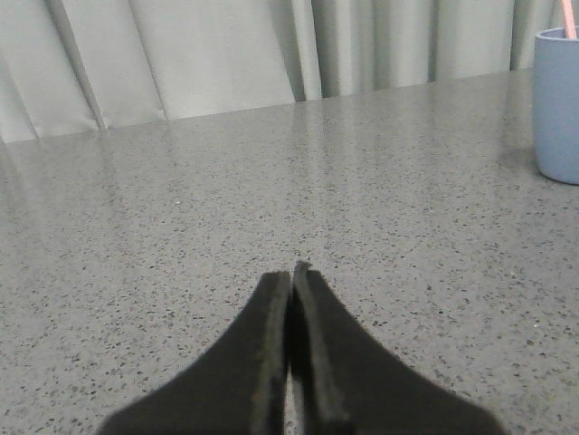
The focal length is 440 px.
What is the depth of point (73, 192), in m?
0.432
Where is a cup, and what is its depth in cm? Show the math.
Location: (558, 103)
Opposite edges: (555, 29), (555, 178)
Apparent span = 178 - 29 = 149 px
Real span ~ 11.1 cm
Depth = focal length * real span / apparent span = 440 * 11.1 / 149 = 32.8 cm
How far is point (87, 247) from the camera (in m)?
0.327
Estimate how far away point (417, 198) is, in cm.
34.0
